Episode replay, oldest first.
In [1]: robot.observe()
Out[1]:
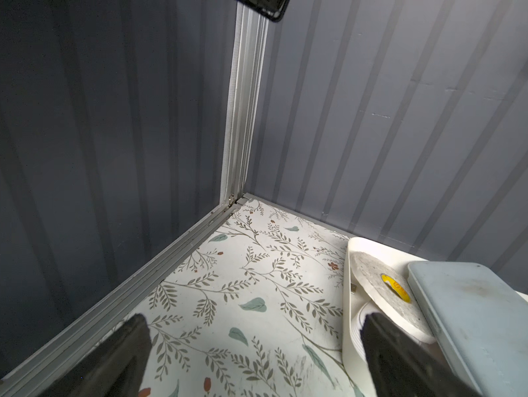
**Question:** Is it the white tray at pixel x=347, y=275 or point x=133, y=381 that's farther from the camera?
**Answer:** The white tray at pixel x=347, y=275

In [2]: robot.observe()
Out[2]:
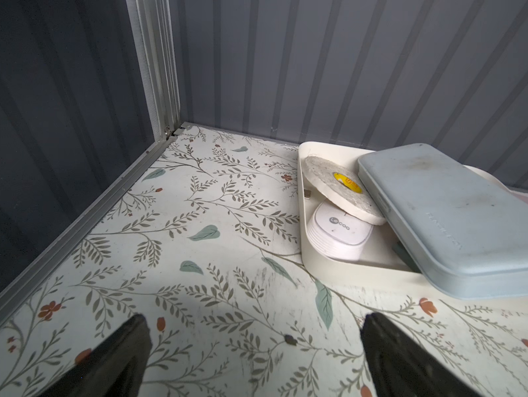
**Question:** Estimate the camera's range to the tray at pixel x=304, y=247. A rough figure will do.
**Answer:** Approx. 206 mm

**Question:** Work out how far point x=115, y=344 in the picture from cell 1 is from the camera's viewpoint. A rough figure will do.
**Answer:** Approx. 74 mm

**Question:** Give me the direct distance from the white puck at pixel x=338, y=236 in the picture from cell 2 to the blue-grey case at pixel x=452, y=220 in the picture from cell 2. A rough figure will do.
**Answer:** Approx. 85 mm

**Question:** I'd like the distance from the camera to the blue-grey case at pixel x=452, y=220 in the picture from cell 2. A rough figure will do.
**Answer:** Approx. 181 mm

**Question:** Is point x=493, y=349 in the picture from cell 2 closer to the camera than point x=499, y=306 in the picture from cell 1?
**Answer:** Yes

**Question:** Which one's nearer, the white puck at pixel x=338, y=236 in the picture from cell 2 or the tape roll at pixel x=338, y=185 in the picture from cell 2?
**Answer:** The white puck

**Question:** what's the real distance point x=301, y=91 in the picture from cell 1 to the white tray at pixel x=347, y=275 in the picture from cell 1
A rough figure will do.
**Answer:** Approx. 298 mm

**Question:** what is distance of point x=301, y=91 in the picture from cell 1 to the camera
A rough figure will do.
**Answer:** Approx. 404 mm

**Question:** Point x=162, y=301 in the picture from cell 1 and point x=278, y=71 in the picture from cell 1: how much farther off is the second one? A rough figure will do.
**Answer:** Approx. 168 mm

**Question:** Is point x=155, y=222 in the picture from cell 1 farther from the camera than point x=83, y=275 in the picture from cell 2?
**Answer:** Yes

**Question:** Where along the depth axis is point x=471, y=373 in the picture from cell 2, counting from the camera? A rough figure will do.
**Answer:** Approx. 175 mm

